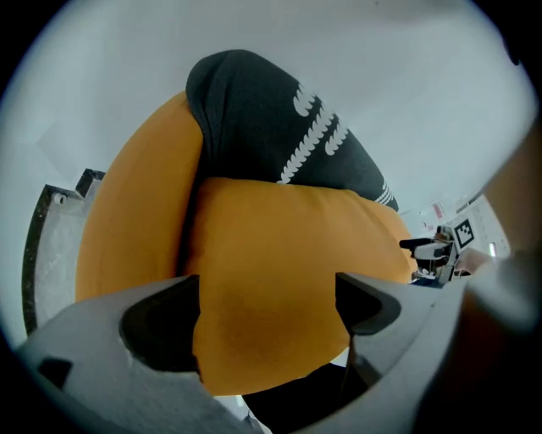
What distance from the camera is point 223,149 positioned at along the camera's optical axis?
21.8 cm

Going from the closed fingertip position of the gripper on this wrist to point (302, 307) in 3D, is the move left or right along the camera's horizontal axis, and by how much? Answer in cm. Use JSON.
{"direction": "right", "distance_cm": 2.7}

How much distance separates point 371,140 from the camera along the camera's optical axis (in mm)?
324

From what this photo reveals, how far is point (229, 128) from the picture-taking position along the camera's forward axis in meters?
0.198

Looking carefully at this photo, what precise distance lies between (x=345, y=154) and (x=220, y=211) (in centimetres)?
35.8

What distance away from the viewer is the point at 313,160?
308 mm

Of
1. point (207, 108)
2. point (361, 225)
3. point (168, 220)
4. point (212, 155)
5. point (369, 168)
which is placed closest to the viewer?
point (168, 220)

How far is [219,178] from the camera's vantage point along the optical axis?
0.246m

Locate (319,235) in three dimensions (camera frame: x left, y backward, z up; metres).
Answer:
(-0.076, -0.194, -0.031)

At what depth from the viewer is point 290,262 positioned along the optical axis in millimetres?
157

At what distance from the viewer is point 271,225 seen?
0.183 metres

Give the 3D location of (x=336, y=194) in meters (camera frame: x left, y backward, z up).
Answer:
(-0.169, -0.310, 0.055)

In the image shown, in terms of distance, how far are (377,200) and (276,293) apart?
73.0 cm

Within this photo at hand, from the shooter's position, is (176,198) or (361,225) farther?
(361,225)

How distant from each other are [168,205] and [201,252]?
0.064 m

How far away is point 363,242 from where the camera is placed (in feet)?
0.713

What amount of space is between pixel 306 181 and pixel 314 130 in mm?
147

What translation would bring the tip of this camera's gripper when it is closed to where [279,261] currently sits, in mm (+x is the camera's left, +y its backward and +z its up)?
(-1, -44, -4)

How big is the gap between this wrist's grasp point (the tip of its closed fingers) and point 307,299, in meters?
0.061

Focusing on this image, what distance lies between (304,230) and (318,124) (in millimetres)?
237

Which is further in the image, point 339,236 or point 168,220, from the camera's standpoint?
point 339,236

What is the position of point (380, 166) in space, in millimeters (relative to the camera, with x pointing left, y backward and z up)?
(-470, -432, 212)

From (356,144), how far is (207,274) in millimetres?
460

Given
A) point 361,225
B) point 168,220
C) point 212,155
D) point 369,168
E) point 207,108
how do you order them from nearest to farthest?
1. point 168,220
2. point 207,108
3. point 212,155
4. point 361,225
5. point 369,168

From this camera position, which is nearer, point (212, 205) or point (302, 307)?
point (302, 307)

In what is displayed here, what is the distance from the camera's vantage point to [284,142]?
0.254m

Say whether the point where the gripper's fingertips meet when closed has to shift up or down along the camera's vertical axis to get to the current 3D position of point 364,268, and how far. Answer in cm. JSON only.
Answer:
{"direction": "down", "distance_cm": 3.7}
